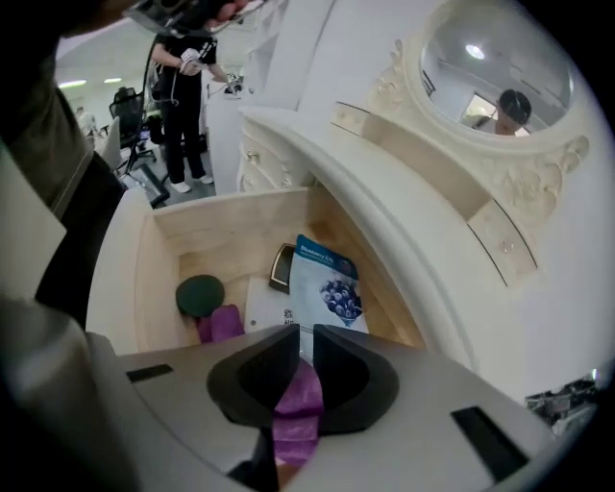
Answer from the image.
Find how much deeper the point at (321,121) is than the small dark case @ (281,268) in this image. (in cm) 20.2
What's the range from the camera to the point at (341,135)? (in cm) 26.9
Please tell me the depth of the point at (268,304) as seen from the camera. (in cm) 17.0
